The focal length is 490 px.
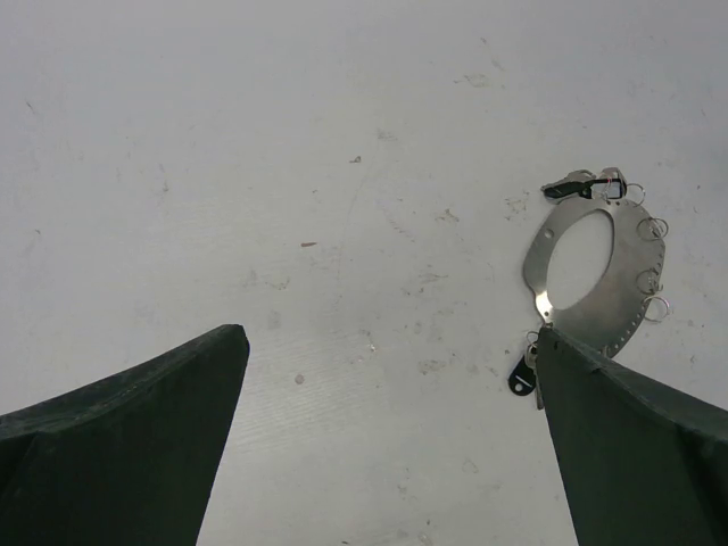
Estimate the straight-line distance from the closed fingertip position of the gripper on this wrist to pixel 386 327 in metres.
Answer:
0.24

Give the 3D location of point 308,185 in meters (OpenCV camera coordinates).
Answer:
(-0.046, -0.075, 0.431)

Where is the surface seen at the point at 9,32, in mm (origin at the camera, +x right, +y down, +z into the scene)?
(-308, -210, 456)

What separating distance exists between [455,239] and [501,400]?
141 millimetres

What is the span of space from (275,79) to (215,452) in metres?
0.41

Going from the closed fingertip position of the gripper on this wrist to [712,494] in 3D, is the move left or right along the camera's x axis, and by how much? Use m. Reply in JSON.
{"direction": "right", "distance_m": 0.037}

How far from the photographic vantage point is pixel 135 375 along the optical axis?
10.6cm

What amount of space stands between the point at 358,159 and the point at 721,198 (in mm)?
371

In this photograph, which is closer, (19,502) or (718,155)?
(19,502)

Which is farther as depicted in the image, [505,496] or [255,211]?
[255,211]

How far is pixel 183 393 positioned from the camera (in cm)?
11.2

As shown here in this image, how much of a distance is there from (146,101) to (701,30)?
0.62m

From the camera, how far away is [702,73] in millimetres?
530

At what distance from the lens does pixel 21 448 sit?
0.07 meters

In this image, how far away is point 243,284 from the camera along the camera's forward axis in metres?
0.39

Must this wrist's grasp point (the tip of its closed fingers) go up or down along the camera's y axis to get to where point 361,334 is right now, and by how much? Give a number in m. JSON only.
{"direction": "down", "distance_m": 0.030}

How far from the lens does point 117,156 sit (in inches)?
16.68

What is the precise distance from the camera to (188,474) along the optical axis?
0.377 ft

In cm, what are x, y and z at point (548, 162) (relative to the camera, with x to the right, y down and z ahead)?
(18.0, -10.8, 46.4)

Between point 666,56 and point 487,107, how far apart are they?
24.4 centimetres

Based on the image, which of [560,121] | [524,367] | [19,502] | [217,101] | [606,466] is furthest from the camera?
[560,121]

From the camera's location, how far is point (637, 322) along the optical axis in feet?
1.35

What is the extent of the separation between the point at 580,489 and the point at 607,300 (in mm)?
352

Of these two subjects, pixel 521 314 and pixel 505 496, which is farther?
pixel 521 314

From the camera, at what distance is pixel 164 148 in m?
0.43

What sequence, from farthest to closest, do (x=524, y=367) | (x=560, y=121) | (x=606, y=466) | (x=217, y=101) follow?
(x=560, y=121), (x=217, y=101), (x=524, y=367), (x=606, y=466)

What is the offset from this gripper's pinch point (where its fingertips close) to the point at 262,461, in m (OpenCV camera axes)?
(-0.079, 0.113, 0.201)
